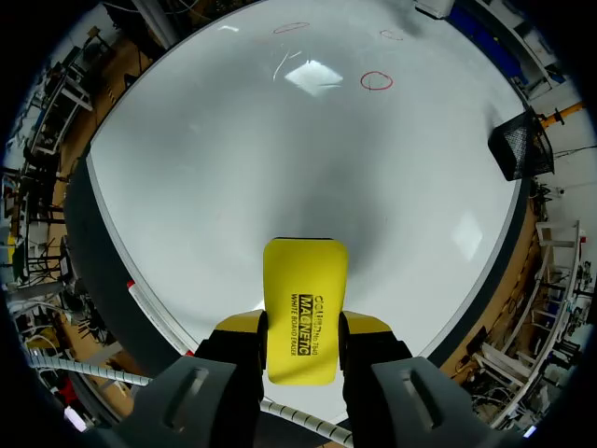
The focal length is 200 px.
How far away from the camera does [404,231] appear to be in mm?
166

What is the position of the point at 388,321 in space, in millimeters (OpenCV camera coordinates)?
(83, 91, 164)

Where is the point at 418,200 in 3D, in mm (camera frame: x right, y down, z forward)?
(112, -27, 167)

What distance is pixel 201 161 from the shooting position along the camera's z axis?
0.165m

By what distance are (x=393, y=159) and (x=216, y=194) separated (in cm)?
16.9

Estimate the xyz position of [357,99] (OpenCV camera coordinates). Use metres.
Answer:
(0.057, -0.135, 0.169)

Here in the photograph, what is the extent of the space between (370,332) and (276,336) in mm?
57

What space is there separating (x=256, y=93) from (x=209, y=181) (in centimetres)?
10.5

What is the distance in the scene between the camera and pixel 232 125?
0.167m

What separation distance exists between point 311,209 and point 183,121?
0.574 feet

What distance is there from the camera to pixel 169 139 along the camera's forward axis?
16.6 cm

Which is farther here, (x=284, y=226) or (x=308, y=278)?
(x=284, y=226)

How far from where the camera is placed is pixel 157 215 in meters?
0.163

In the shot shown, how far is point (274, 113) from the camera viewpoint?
6.59 inches

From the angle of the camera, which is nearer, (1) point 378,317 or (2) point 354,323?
(2) point 354,323

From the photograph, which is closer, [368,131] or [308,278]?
[308,278]

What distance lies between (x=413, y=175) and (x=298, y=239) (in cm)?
13.8

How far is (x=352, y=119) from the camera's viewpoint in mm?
168

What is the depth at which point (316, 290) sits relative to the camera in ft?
0.355

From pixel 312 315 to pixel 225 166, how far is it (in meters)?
0.144

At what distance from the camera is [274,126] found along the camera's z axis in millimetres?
167
